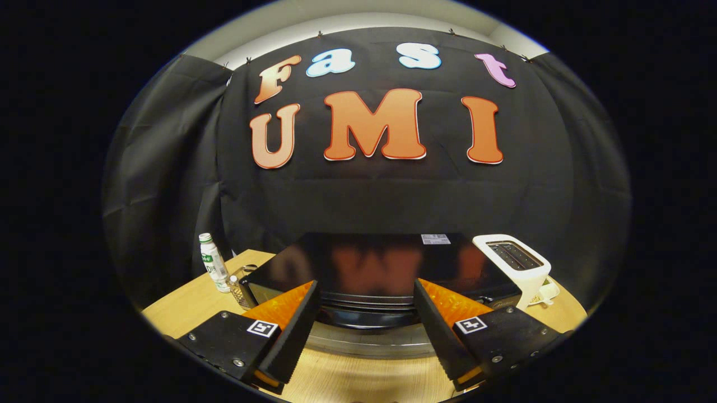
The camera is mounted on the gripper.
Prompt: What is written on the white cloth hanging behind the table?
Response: The cloth is black; it says "Fast UMI".

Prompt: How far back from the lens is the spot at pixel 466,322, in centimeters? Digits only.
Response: 6.5

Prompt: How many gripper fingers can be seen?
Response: There are two gripper fingers.

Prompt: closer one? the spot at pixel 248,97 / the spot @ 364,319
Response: spot @ 364,319

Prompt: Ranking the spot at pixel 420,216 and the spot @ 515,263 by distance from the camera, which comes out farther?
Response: spot at pixel 420,216

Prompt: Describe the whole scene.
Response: A wide fisheye view shows a gripper with two fingers in front of a wooden table holding a glossy black object, a bottle and a white object with a dark panel. Behind the table hangs black cloth with large colourful letters spelling "Fast UMI".

